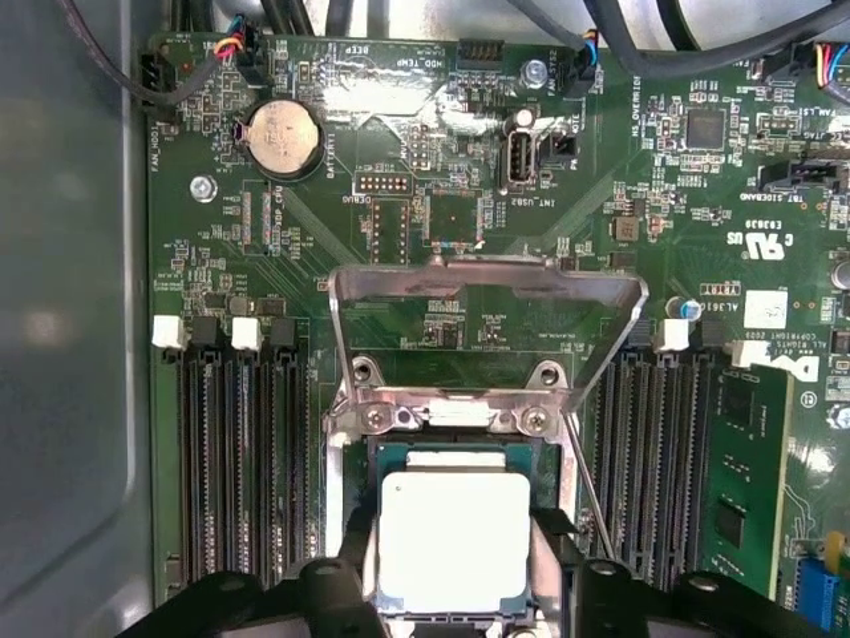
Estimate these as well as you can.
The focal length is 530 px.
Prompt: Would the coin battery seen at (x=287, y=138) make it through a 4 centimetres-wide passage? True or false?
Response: true

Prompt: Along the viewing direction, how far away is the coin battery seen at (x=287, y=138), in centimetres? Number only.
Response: 14.8

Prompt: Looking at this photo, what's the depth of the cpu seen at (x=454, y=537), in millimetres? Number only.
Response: 152

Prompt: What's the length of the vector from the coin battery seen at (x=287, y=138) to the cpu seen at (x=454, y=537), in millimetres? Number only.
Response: 124

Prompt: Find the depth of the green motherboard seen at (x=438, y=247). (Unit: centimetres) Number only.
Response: 15.7

